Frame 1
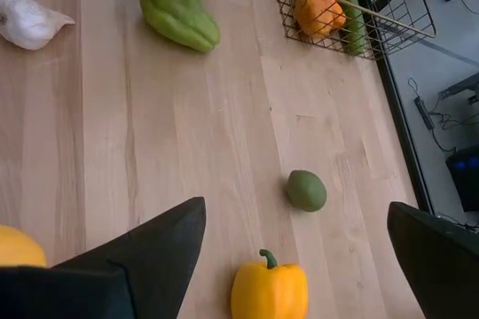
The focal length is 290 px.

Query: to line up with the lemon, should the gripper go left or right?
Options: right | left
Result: left
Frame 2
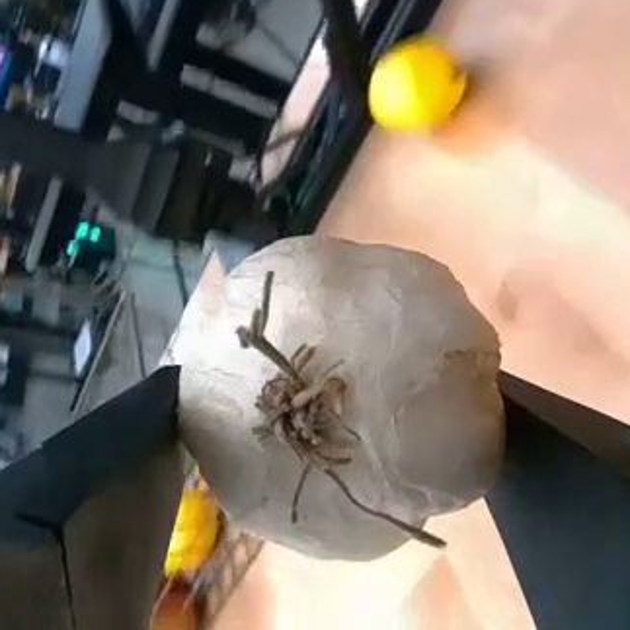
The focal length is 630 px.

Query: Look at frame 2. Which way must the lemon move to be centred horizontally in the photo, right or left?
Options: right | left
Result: left
